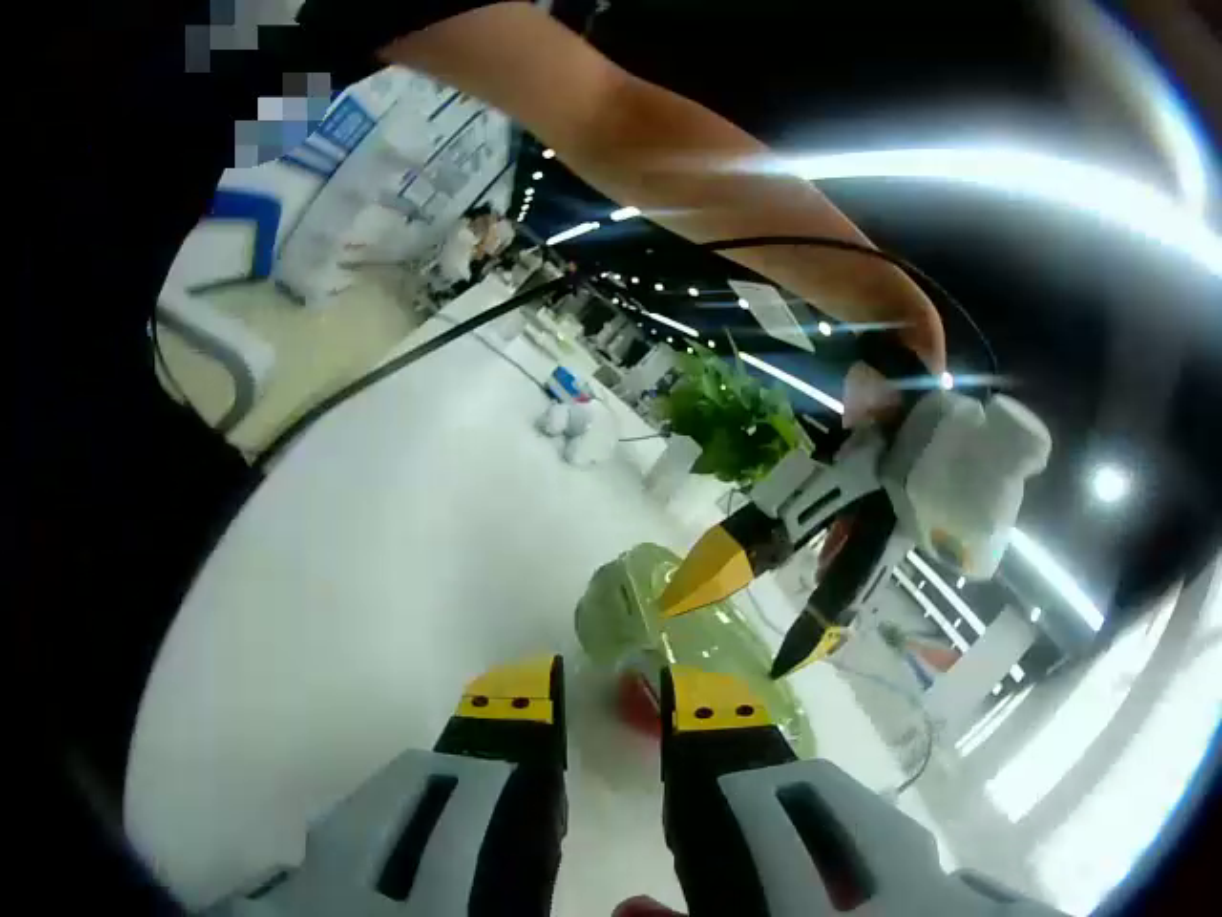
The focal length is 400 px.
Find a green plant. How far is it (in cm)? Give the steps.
Pixel: (739, 419)
Endpoints: (686, 435), (768, 388)
Span in the image = sqrt((768 - 686)^2 + (435 - 388)^2) = 95 px
Physical span ≈ 17.0 cm
Distance from the camera = focal length * physical span / span in the image = 400 * 17.0 / 95 = 71.6 cm
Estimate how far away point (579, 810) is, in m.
0.130
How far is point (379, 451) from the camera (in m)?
0.222
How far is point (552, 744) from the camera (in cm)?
6.6
